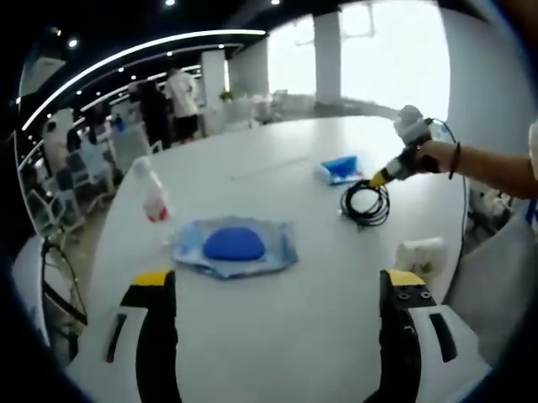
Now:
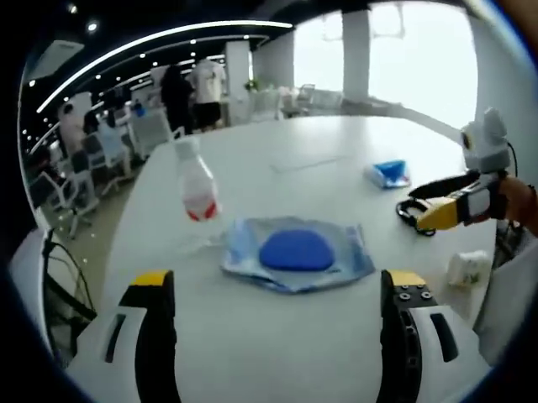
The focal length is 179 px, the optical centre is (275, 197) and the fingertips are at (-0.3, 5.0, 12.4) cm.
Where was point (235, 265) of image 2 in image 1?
[183, 256]
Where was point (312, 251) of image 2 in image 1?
[245, 244]
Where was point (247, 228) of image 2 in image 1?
[195, 228]
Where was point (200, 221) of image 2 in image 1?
[156, 222]
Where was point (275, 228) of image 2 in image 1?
[217, 227]
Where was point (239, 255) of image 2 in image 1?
[186, 249]
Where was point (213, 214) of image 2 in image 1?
[166, 216]
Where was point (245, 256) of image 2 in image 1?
[191, 249]
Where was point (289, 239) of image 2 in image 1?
[227, 235]
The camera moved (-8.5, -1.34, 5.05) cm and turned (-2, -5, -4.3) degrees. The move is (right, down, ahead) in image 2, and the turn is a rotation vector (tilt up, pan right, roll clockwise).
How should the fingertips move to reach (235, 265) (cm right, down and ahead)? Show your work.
In image 1: (183, 256)
Lens distortion: too large to triangulate
Depth: about 23.1 cm
Right of the camera: about -5.6 cm
Down from the camera: about 9.4 cm
From the fingertips = (right, down, depth) - fingertips = (-5.6, 9.4, 23.1) - (-0.3, 5.0, 12.4) = (-5.3, 4.4, 10.7) cm
Between the fingers? no
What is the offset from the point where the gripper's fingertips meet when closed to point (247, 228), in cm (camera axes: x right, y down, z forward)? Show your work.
In image 1: (195, 228)
Lens distortion: too large to triangulate
Depth: about 28.3 cm
Right of the camera: about -4.6 cm
Down from the camera: about 5.1 cm
From the fingertips = (right, down, depth) - fingertips = (-4.6, 5.1, 28.3) - (-0.3, 5.0, 12.4) = (-4.3, 0.1, 15.9) cm
Between the fingers? no
